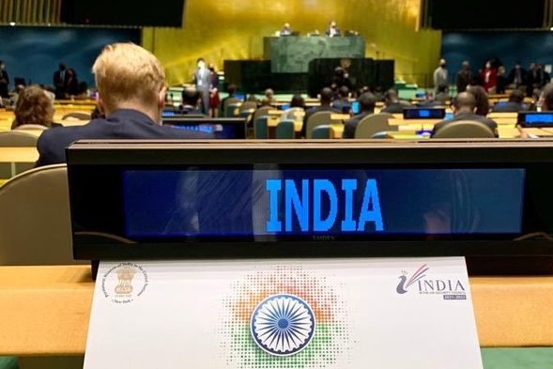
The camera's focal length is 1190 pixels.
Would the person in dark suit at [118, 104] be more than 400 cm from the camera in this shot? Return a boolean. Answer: False
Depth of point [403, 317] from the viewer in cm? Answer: 163
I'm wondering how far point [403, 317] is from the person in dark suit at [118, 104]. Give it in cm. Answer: 153
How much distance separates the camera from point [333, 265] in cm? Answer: 165
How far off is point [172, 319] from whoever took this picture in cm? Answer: 162
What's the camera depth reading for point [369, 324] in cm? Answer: 163
